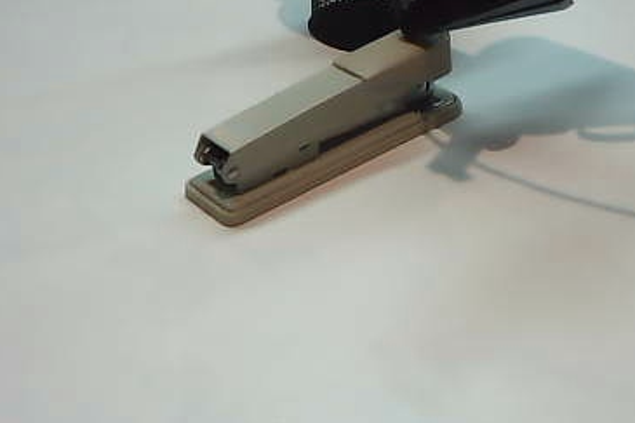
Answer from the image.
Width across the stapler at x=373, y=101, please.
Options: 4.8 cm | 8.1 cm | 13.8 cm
4.8 cm

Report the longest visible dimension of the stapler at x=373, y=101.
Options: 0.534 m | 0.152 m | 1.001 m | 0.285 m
0.152 m

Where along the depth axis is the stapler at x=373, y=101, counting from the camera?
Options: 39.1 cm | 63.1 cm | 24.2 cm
39.1 cm

